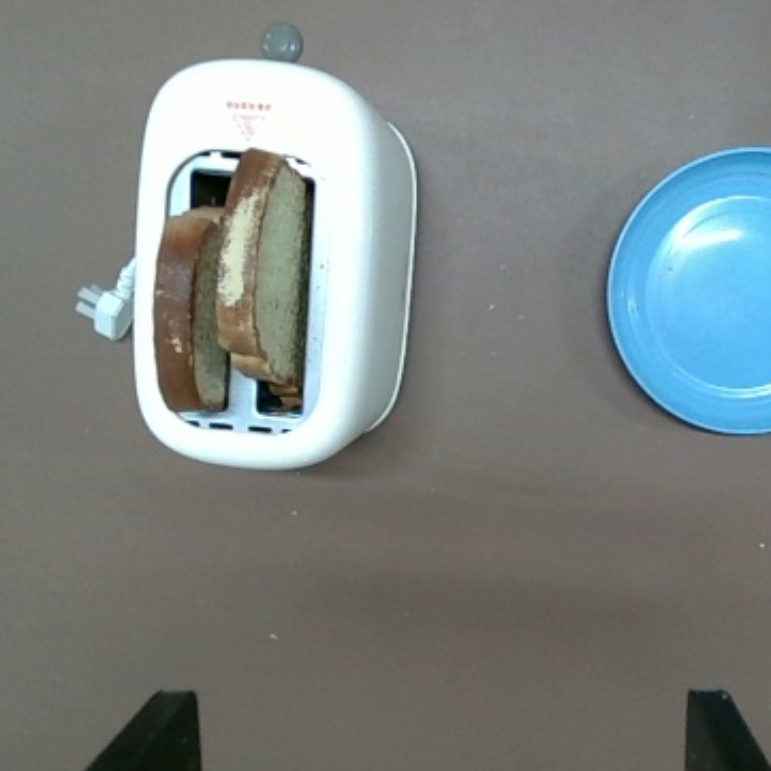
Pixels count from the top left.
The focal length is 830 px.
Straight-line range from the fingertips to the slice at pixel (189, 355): 0.286 meters.
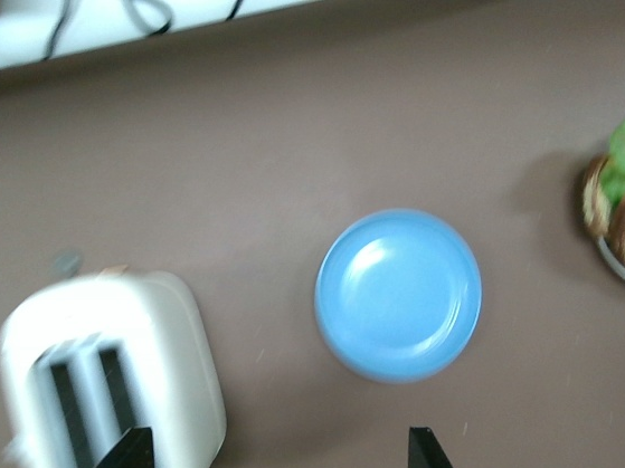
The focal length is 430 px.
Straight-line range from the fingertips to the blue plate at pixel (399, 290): 0.387 meters.
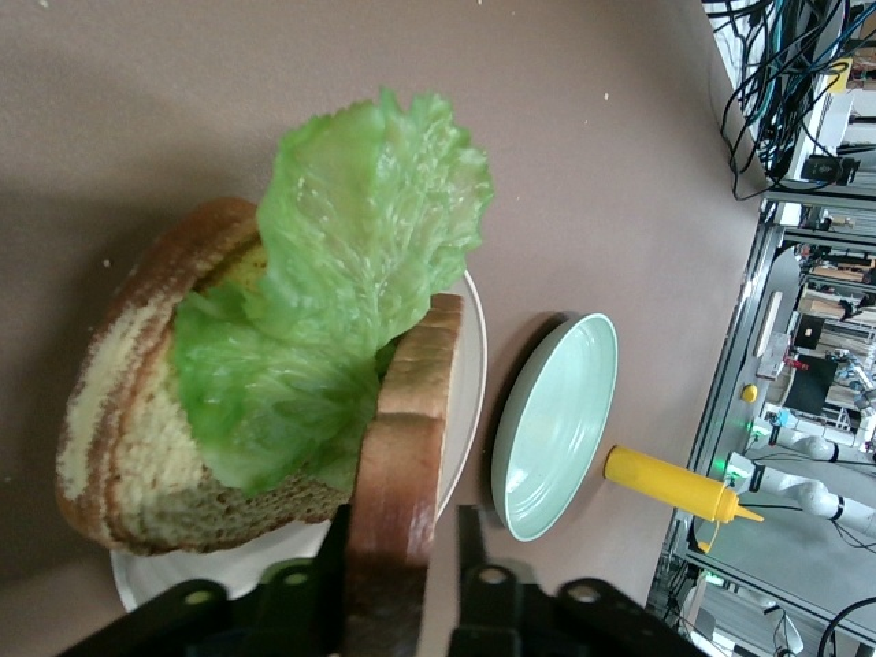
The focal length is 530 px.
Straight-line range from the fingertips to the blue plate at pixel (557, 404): 0.333 meters.
